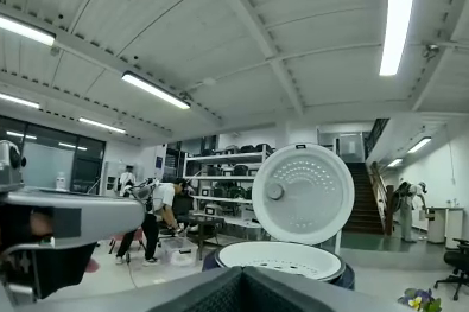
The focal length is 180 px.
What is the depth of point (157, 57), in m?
2.04
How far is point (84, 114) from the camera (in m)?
3.33
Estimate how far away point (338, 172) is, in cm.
40.3
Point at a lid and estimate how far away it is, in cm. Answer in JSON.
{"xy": [302, 197], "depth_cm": 44.8}
